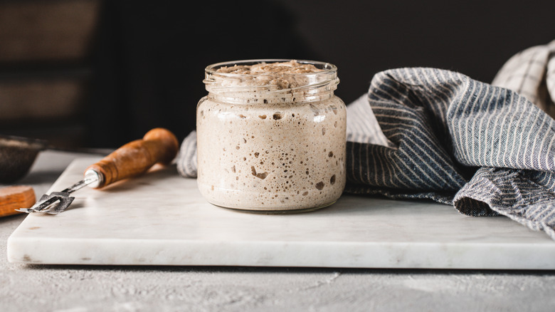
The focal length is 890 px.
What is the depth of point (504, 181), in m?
0.539
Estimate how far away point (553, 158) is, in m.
0.527
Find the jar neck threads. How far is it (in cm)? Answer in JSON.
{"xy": [270, 84], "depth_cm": 51.6}
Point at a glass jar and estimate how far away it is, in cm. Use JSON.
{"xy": [270, 137], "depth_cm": 51.7}
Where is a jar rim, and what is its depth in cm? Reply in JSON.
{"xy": [258, 61], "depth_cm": 59.2}
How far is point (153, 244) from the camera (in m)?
0.493
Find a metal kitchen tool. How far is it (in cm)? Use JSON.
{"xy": [115, 168], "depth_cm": 60.2}
